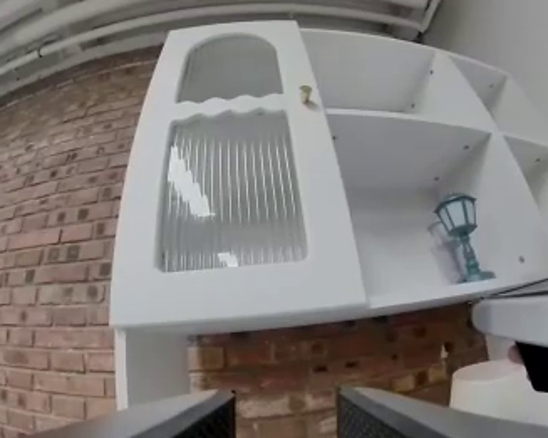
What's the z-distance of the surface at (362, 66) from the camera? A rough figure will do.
638 mm

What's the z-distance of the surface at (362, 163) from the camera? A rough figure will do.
538 mm

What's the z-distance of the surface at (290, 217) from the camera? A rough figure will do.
312 mm

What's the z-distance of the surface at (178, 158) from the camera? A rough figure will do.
358 mm

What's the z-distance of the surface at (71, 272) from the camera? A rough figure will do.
581 mm

